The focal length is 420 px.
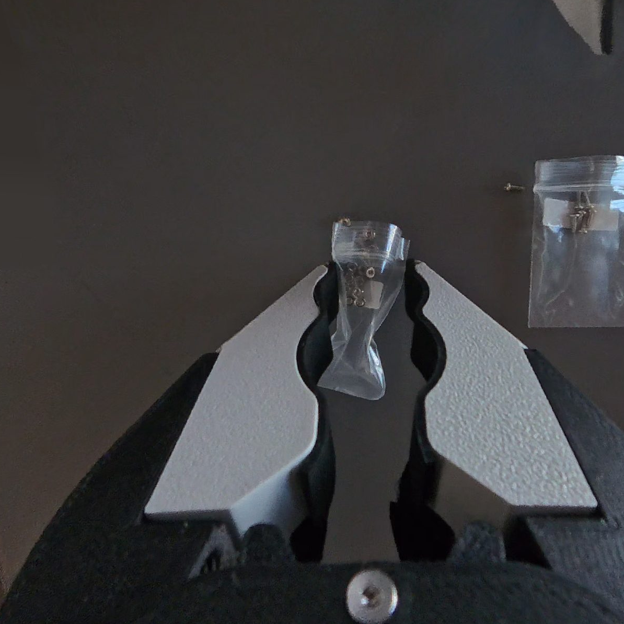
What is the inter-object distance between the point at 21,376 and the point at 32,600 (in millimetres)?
131

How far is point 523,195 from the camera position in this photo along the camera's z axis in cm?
14.5

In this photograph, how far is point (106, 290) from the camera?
0.165 meters

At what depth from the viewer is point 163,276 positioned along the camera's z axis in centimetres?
16.3

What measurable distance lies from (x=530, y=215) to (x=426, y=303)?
0.073 meters

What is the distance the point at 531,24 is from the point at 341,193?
92mm

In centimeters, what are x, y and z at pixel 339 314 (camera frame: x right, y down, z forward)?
(1.1, 0.1, 14.3)

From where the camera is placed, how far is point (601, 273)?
14.3cm

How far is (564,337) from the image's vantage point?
149 mm

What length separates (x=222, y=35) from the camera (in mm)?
150

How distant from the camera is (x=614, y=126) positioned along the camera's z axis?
139 mm

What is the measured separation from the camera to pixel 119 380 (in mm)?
169

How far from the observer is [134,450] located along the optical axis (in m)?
0.079

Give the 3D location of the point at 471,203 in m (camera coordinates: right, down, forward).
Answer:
(0.060, -0.041, 0.148)

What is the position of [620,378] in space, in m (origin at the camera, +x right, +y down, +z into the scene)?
(0.122, 0.026, 0.149)
